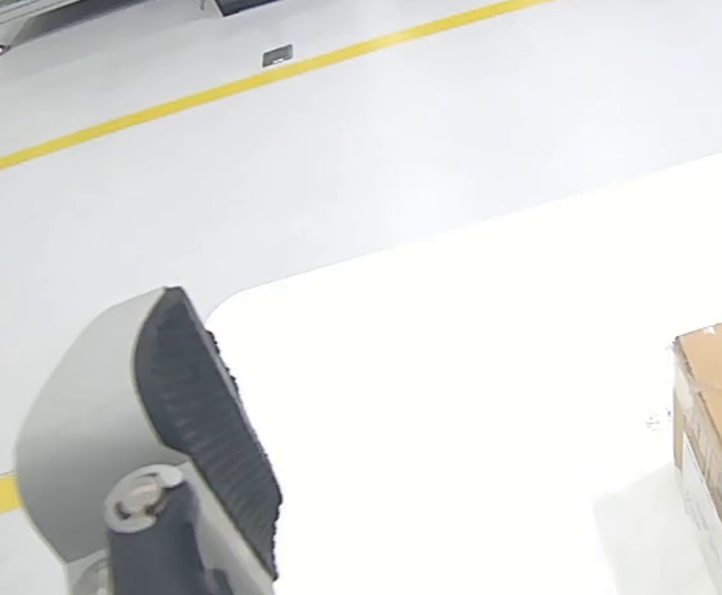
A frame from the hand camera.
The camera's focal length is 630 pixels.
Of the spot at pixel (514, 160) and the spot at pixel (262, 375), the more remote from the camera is the spot at pixel (514, 160).
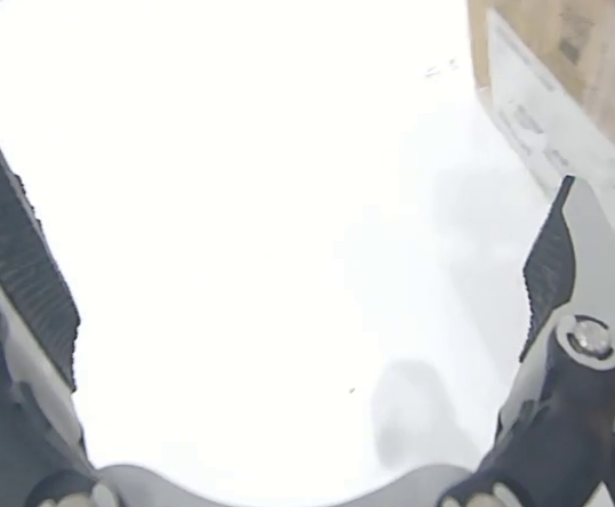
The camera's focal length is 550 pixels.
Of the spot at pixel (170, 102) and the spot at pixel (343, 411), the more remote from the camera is the spot at pixel (170, 102).
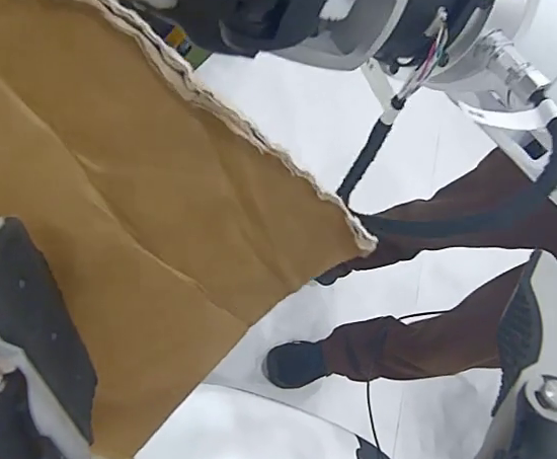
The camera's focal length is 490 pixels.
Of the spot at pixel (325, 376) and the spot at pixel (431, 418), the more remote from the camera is the spot at pixel (431, 418).
